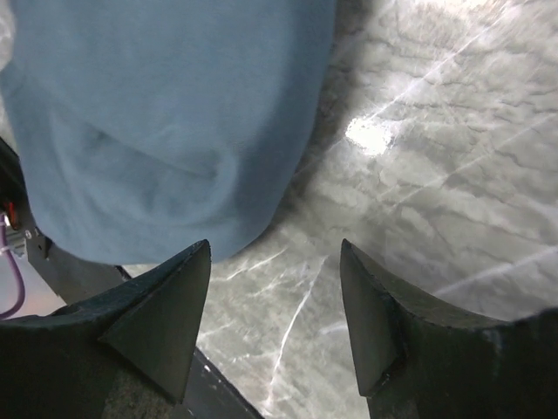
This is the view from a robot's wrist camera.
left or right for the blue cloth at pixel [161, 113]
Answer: left
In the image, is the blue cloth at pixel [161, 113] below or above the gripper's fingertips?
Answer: above
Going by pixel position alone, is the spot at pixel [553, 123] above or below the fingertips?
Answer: above
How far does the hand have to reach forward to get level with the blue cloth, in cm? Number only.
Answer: 3
